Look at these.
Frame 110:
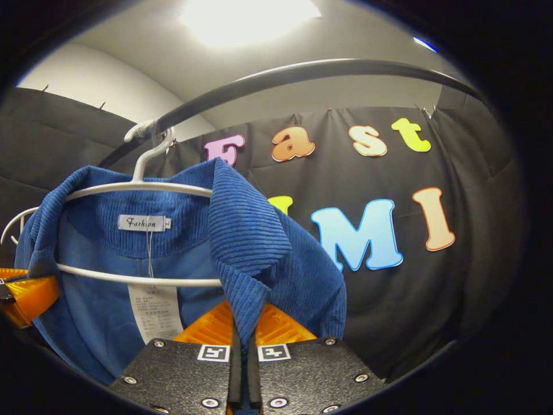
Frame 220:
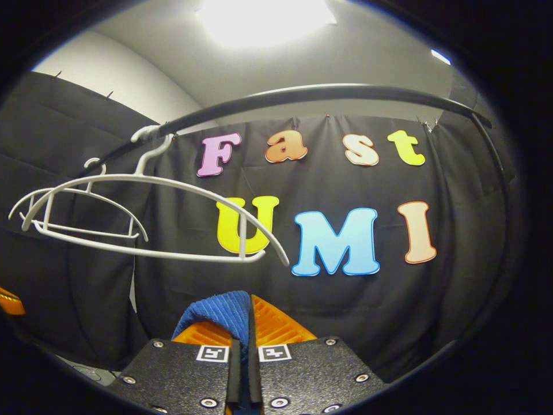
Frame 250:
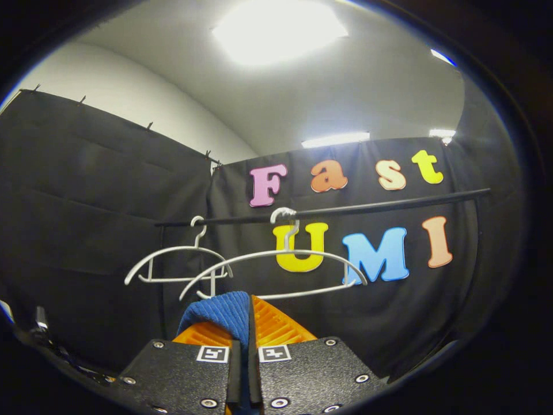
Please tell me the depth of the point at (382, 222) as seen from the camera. From the look of it, the point at (382, 222) is 88cm from the camera.
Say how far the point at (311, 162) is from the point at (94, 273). In the real scene, the point at (311, 162) and the point at (94, 273) are separated by 146cm, point to point.
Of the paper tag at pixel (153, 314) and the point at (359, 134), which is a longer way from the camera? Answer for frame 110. Checking the paper tag at pixel (153, 314) against the point at (359, 134), the farther from the camera turns out to be the point at (359, 134).
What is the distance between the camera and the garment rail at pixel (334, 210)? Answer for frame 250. The garment rail at pixel (334, 210) is at a depth of 33cm.
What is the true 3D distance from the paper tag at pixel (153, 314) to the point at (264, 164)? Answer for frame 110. The point at (264, 164) lies at a distance from the paper tag at pixel (153, 314) of about 89cm.
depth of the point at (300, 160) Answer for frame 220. The camera sees the point at (300, 160) at a depth of 91cm.
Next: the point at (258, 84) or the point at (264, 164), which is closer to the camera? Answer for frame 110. Between the point at (258, 84) and the point at (264, 164), the lens is nearest to the point at (258, 84).
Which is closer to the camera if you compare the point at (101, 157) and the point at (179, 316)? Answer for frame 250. Of the point at (101, 157) and the point at (179, 316), the lower depth value goes to the point at (101, 157).
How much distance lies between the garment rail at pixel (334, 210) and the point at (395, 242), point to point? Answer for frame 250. The garment rail at pixel (334, 210) and the point at (395, 242) are 73cm apart.
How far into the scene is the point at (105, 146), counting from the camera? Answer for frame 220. The range from the camera to the point at (105, 146) is 68cm.
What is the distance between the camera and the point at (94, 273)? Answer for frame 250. The point at (94, 273) is at a depth of 51cm.
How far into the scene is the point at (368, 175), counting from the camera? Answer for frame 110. Measured from the camera, the point at (368, 175) is 74cm away.
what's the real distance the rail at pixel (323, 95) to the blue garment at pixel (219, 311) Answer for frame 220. The vector from the rail at pixel (323, 95) to the blue garment at pixel (219, 311) has a length of 21cm.
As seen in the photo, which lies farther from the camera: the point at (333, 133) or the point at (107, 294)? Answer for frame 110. When the point at (333, 133) and the point at (107, 294) are compared by camera distance, the farther is the point at (333, 133).
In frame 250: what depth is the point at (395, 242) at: The range from the camera to the point at (395, 242) is 81cm.
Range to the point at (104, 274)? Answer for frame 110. Relative to the camera, the point at (104, 274) sits at a depth of 10cm.
